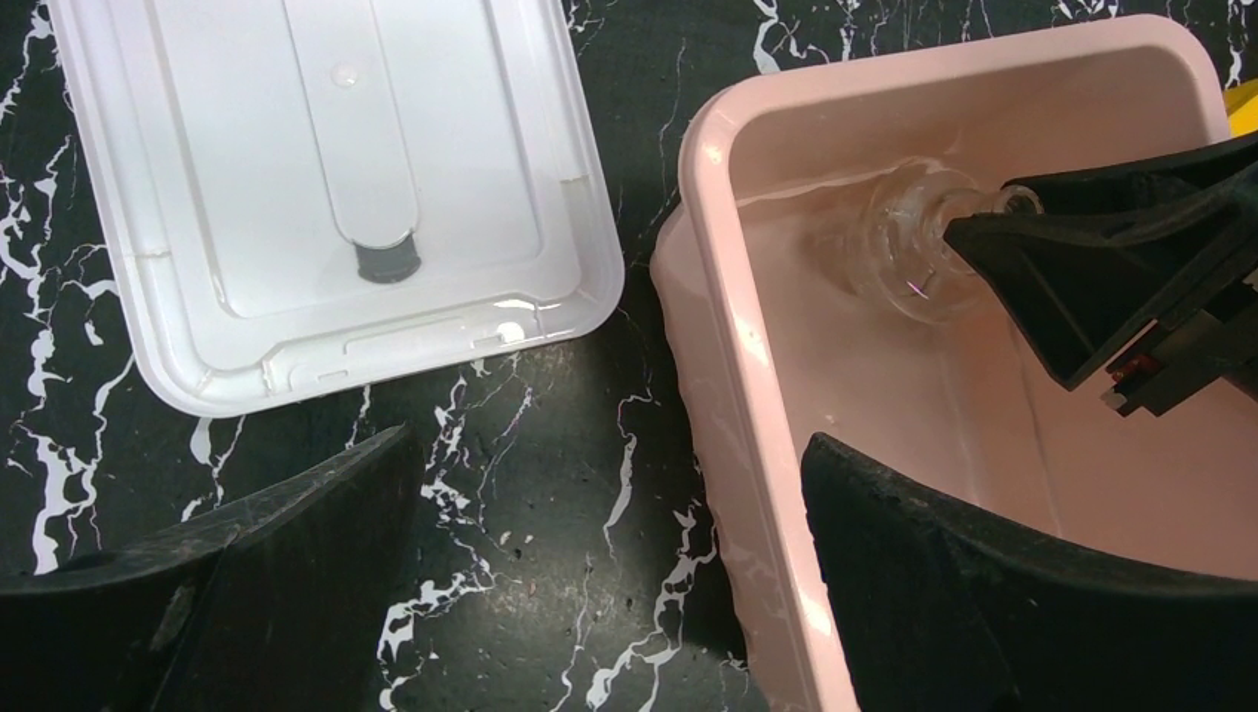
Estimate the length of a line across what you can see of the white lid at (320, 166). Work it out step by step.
Physical size ≈ 22.2 cm
Endpoints: (103, 217), (584, 105)
Apparent size = √((584 - 103)² + (217 - 105)²) = 494 px
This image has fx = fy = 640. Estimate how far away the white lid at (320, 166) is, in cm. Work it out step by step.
Distance from the camera = focal length × physical size / apparent size = 640 × 22.2 / 494 = 28.8 cm
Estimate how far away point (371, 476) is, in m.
0.119
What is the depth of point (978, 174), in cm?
32.2
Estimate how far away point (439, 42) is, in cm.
31.4
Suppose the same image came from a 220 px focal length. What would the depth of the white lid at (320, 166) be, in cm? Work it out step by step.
Distance from the camera = focal length × physical size / apparent size = 220 × 22.2 / 494 = 9.9 cm
